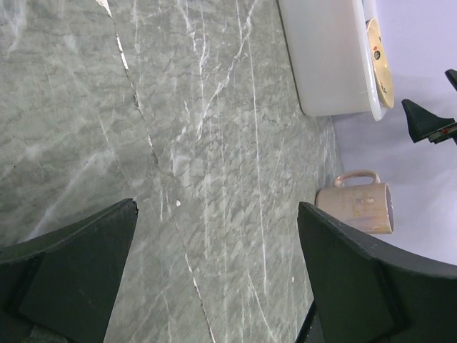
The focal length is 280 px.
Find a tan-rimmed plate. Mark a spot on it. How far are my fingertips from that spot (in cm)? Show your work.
Where the fingertips would meet: pixel (216, 206), depth ≈ 14.9 cm
Tan-rimmed plate: pixel (388, 86), depth ≈ 54.9 cm
Forward = object depth − fingertip depth = 54.9 − 14.9 = 40.0 cm
Right of the fingertips ≈ 32.4 cm
Down from the fingertips ≈ -19.1 cm
Distance = √(forward² + right² + down²) = √(40.0² + 32.4² + (-19.1)²) = 54.9 cm
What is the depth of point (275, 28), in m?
0.458
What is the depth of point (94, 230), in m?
0.103
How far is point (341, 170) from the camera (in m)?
0.705
